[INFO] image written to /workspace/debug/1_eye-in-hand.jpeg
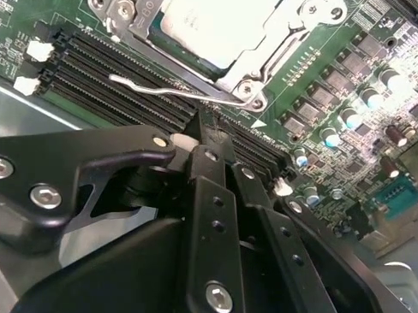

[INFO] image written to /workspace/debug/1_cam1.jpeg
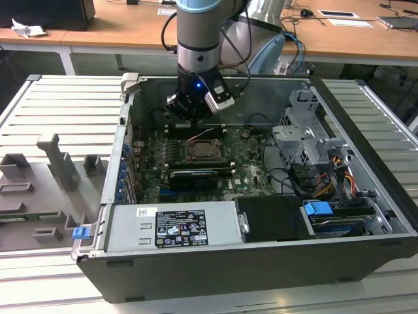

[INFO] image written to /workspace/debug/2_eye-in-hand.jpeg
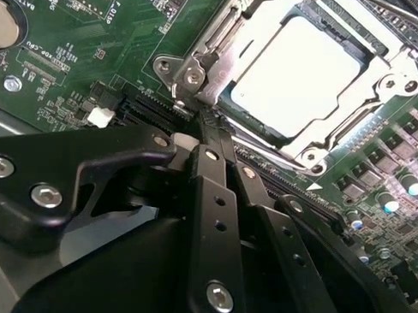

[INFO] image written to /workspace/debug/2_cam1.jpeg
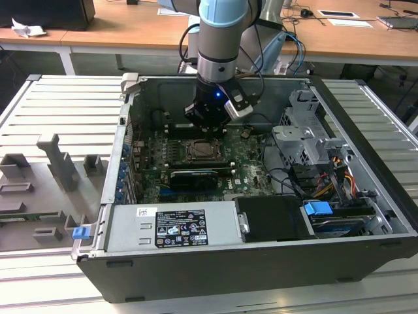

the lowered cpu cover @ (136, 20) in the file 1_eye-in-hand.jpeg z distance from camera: 5.9 inches.
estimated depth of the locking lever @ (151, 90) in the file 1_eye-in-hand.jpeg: 6.9 inches.
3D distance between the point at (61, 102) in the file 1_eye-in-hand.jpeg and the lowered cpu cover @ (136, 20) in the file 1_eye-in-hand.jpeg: 2.5 inches.
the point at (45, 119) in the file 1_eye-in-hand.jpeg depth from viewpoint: 6.9 inches.
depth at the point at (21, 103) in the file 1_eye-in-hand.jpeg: 6.7 inches.
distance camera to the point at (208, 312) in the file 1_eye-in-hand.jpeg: 2.3 inches.
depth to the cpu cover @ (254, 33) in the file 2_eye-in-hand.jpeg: 5.2 inches.
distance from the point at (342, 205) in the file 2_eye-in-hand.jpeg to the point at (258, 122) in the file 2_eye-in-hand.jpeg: 3.0 inches.
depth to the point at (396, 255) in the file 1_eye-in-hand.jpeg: 8.1 inches.
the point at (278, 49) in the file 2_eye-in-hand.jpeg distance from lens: 5.3 inches.
